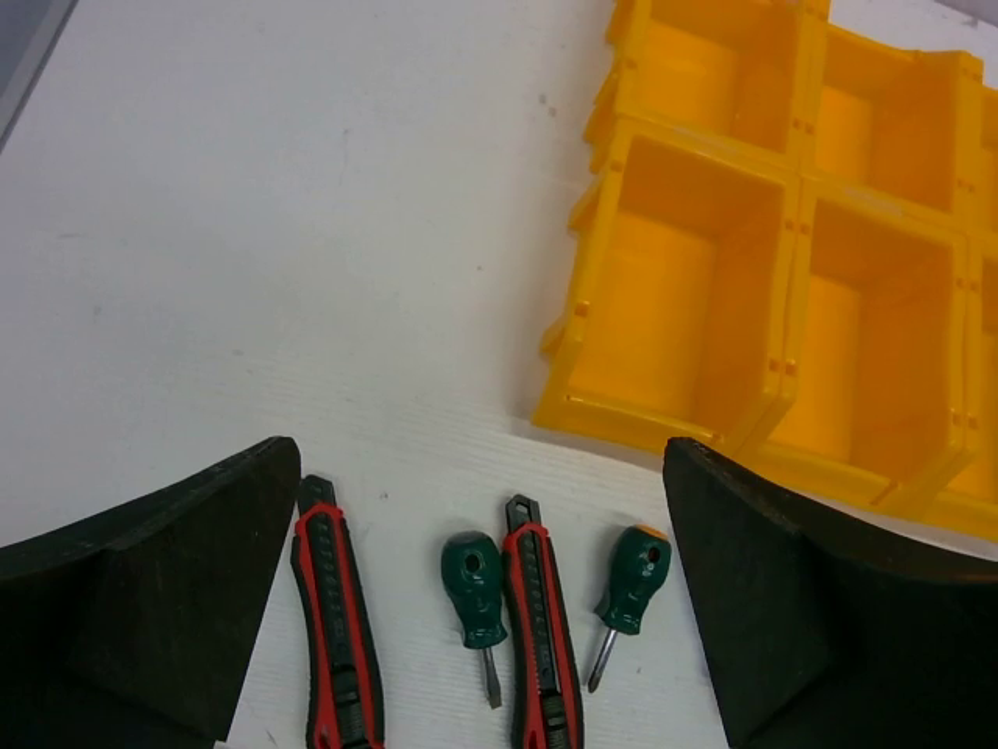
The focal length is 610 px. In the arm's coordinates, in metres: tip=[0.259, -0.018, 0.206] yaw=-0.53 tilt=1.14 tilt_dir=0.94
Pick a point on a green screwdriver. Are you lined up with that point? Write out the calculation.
Green screwdriver: at (643, 553)
Spot straight below the gripper: (416, 499)
Gap right in the image ≈ 0.125 m
Gap up in the image ≈ -0.031 m
Image right, in the arm's axes = (cos(yaw), sin(yaw)) = (cos(-0.53), sin(-0.53)) = (0.863, -0.506)
Image up, in the arm's axes = (-sin(yaw), cos(yaw)) = (0.506, 0.863)
Move = gap right × image right + gap up × image up = 0.125 × (0.863, -0.506) + (-0.031) × (0.506, 0.863) = (0.092, -0.090) m
Goal = tip + move = (0.259, -0.018) + (0.092, -0.090) = (0.351, -0.108) m
Distance to move = √(0.092² + (-0.090)²) = 0.129 m
Lined up (within 0.02 m)? 0.129 ≥ 0.02, so no
